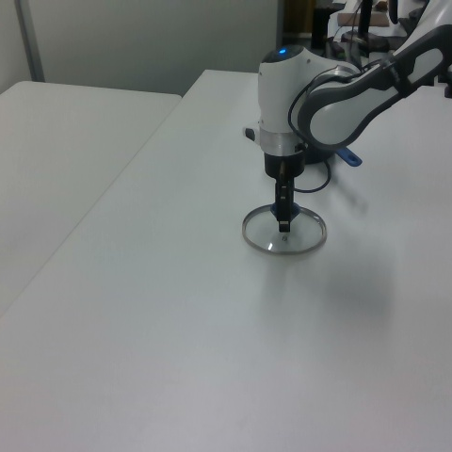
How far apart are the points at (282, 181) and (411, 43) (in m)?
0.335
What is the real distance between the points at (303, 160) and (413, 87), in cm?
26.2
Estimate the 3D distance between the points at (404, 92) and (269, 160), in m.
0.279
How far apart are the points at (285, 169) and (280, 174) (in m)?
0.015
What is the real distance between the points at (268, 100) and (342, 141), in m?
0.153
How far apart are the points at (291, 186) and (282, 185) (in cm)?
2.7
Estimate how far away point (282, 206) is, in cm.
107.1
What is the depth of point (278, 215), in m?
1.080
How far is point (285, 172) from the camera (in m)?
1.055
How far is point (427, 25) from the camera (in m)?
0.813
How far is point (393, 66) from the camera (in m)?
0.826
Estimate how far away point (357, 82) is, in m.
0.858
